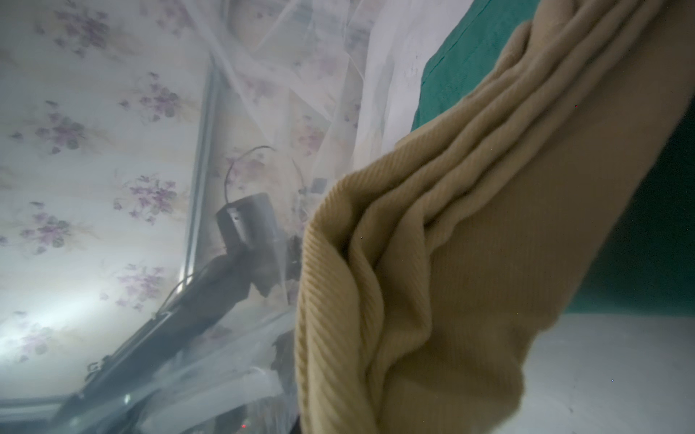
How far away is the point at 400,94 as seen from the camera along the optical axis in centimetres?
43.8

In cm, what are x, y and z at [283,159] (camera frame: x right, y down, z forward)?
(-19.2, -15.3, 71.2)

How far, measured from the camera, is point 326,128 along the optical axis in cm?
74.2

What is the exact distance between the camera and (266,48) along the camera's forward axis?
68.0 centimetres

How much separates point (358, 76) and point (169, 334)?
29.60 inches

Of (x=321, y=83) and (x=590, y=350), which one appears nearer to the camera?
(x=590, y=350)

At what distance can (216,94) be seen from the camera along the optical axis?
0.633 m

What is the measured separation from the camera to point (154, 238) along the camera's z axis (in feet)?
2.058

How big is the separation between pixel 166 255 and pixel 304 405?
2.434 feet

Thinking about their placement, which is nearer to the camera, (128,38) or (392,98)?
(392,98)

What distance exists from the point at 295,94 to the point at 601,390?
0.773 meters

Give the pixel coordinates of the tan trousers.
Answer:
(470, 263)

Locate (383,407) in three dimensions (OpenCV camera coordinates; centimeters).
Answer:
(1.0, 5.1, 6.9)

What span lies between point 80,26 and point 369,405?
92.0 cm

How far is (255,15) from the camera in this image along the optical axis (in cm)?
66.6

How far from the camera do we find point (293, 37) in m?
0.698

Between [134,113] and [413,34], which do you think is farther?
[134,113]

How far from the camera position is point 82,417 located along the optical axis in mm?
297
